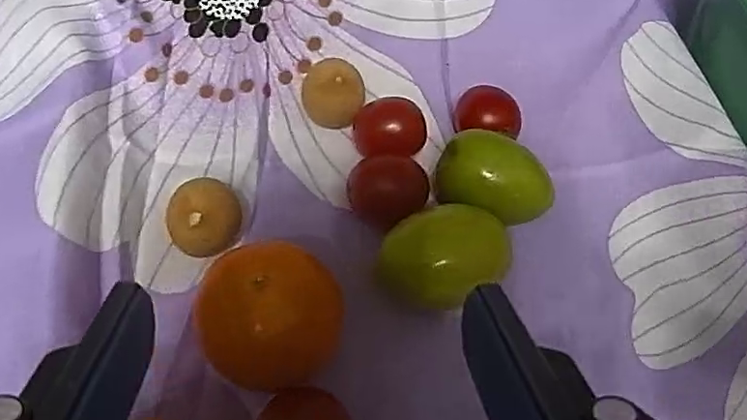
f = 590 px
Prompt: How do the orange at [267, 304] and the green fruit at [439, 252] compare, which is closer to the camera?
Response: The orange

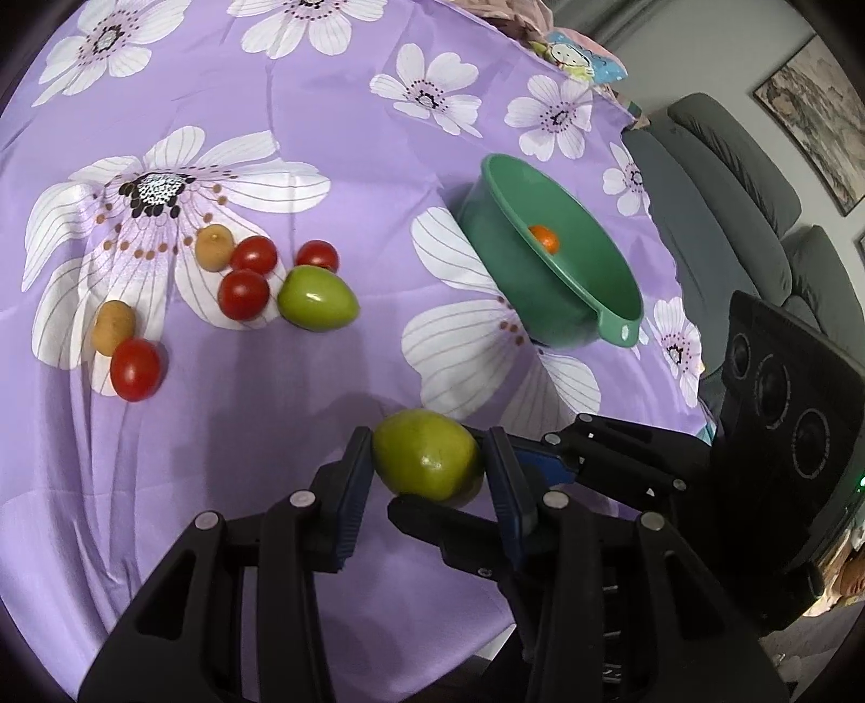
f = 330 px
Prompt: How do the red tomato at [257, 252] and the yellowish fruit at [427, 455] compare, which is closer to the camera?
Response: The yellowish fruit

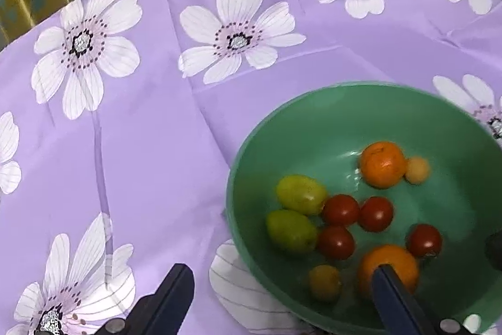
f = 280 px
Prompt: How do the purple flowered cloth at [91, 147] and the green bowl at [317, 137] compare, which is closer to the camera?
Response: The green bowl

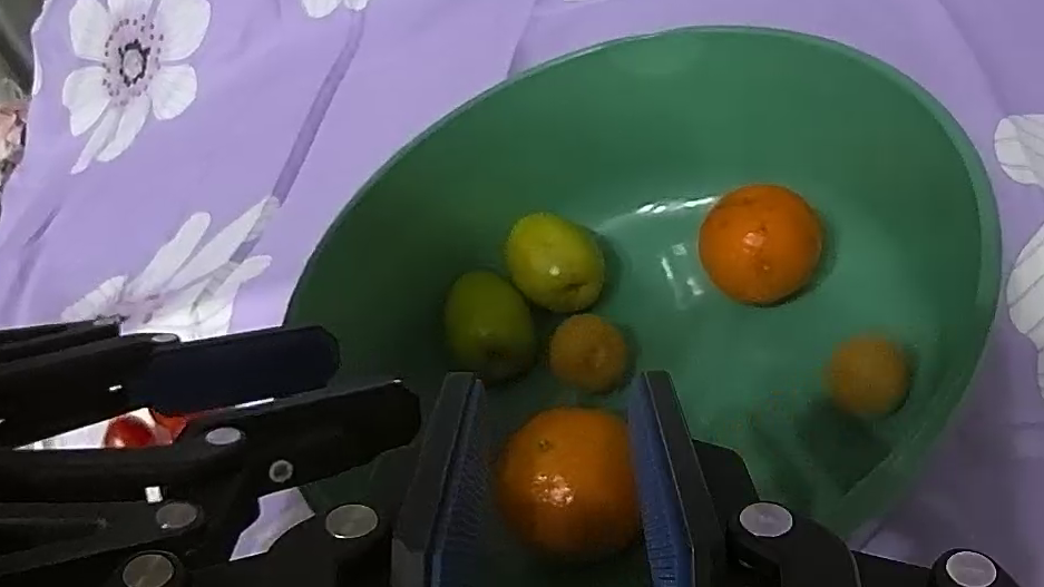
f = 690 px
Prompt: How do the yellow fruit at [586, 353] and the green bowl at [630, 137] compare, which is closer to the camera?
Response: The yellow fruit

